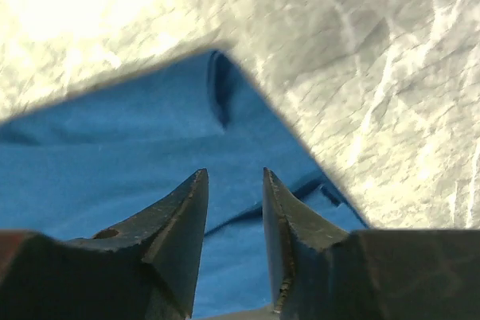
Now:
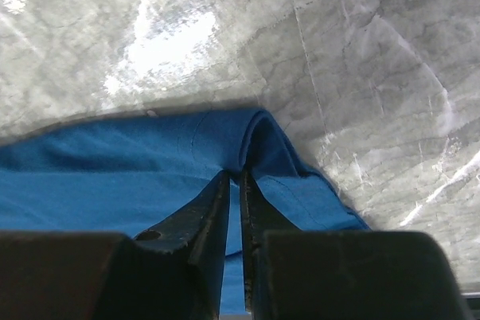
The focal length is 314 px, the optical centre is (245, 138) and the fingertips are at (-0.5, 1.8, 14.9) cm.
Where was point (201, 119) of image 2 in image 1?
[156, 79]
